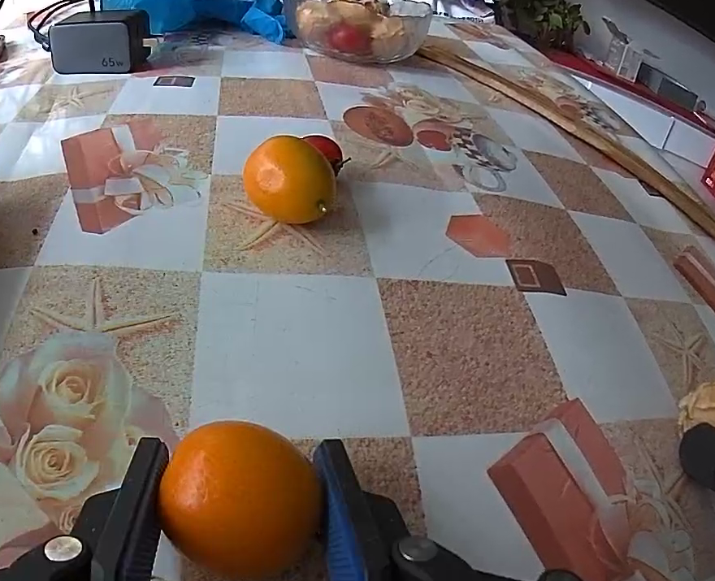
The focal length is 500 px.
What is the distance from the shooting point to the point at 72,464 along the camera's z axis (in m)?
0.109

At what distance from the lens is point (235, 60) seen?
337 millimetres

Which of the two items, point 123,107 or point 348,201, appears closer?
point 348,201

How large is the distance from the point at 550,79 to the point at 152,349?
475 millimetres

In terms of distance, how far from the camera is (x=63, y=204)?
18.3 cm

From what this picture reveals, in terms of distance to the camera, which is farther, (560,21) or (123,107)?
(560,21)

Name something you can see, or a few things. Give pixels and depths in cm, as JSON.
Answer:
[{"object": "patterned table", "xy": [292, 337], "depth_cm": 15.8}, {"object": "orange", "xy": [240, 497], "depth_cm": 8.6}]

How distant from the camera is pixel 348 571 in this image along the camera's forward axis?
76mm

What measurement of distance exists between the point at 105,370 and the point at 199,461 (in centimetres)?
6.2

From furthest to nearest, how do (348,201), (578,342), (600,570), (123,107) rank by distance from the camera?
(123,107) > (348,201) > (578,342) > (600,570)

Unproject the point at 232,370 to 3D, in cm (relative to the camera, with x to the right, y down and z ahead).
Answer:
(-3.7, 2.4, 14.4)

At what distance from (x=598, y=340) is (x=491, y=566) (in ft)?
0.363

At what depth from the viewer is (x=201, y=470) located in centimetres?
8.8

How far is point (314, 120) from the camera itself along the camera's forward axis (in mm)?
274

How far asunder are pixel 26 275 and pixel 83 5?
0.488 meters

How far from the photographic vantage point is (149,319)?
150mm

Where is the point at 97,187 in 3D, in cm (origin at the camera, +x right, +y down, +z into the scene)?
(-11.1, -4.8, 19.5)

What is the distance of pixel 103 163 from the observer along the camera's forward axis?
209mm
